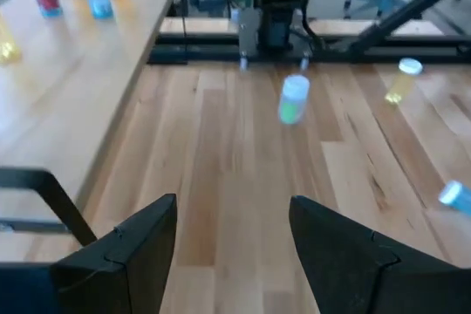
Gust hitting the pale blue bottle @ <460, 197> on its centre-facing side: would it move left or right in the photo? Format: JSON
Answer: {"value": "right"}
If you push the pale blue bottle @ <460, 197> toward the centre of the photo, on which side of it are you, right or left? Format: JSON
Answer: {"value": "right"}
